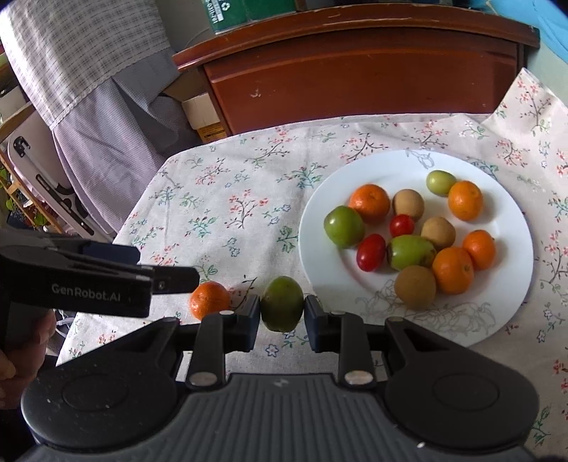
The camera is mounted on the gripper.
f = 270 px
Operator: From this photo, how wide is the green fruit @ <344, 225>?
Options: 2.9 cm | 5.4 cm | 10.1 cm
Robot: 2.9 cm
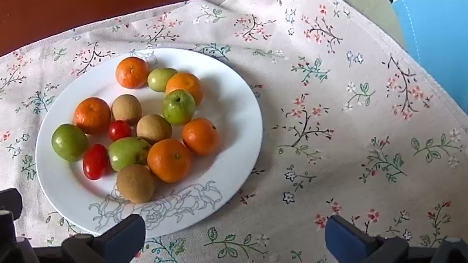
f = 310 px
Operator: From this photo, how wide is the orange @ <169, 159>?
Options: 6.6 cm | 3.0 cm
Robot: 3.0 cm
